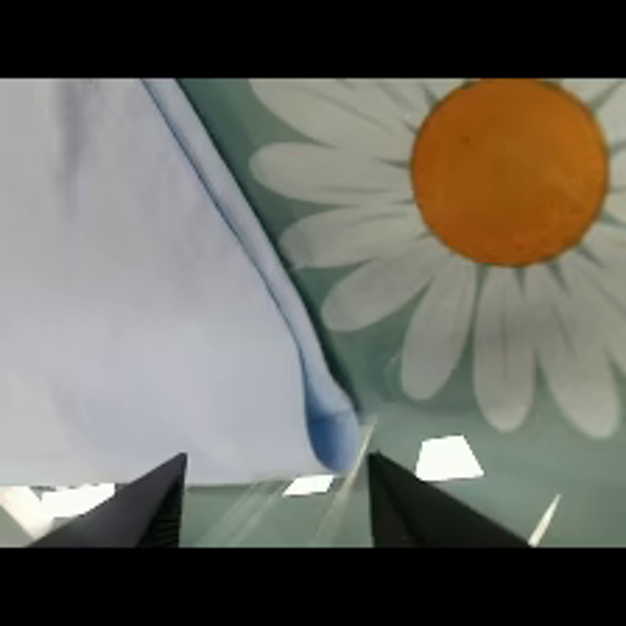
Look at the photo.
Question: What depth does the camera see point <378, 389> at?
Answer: It's 169 millimetres away.

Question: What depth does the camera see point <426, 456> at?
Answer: It's 171 millimetres away.

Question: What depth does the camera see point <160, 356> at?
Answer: It's 214 millimetres away.

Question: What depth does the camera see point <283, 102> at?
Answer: It's 143 millimetres away.

